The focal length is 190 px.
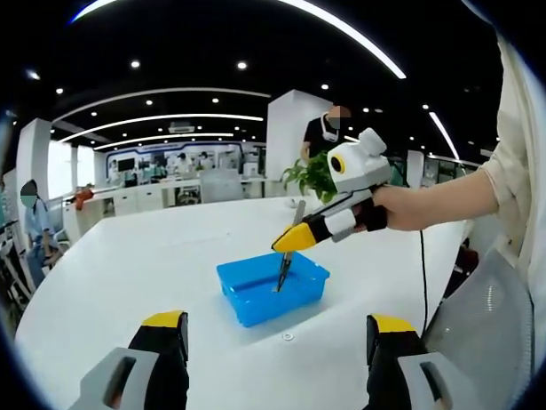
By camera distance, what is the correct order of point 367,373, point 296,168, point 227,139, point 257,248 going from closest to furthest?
point 367,373 → point 257,248 → point 296,168 → point 227,139

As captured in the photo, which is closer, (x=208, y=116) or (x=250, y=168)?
(x=250, y=168)

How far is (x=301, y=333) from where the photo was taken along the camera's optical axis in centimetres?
22.4

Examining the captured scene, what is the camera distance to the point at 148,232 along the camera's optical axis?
60.0cm

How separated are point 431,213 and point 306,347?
0.24 meters

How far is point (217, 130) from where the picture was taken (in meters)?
4.84

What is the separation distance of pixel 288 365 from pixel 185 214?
2.758ft

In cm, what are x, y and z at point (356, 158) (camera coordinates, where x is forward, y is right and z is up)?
(20.9, 10.1, 5.8)

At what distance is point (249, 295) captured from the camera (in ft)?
1.00

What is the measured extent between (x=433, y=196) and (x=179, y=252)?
570mm

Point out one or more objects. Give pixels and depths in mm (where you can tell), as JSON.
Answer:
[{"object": "tweezers", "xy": [286, 260], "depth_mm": 220}, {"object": "container", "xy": [251, 294]}, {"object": "lone washer", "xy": [288, 334], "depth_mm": 221}]

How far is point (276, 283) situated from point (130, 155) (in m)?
5.77

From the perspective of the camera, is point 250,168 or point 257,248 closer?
point 257,248

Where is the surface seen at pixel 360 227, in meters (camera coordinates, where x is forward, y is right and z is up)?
(0.232, 0.118, -0.028)

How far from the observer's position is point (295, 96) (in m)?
2.95

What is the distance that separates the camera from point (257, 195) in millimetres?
3822

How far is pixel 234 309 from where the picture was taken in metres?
0.25

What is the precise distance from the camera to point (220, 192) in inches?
71.03
